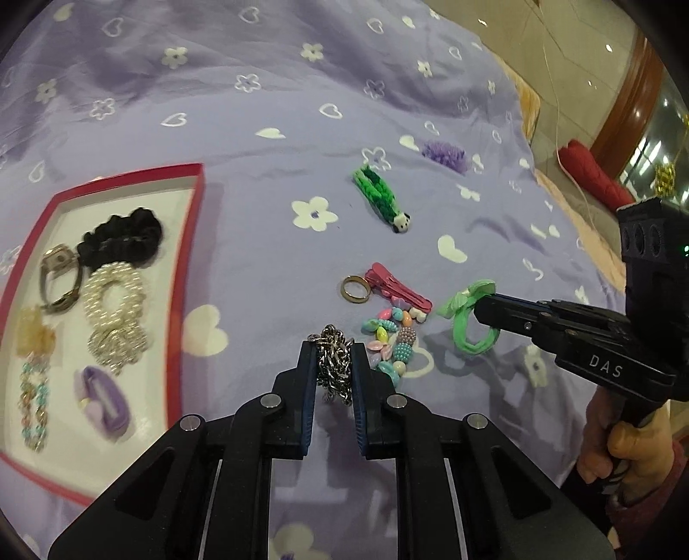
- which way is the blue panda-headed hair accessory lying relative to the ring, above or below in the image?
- The panda-headed accessory is green, not blue, and it lies above the ring in the image.
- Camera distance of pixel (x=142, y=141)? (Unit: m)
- around 0.241 m
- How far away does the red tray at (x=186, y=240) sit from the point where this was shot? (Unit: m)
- around 0.178 m
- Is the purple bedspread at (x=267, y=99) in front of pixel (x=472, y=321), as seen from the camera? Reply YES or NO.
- NO
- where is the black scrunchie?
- It's in the red-rimmed white tray, next to the watch and the pearl bands.
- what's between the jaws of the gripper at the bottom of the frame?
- A bunched-up silver metal chain is between the jaws.
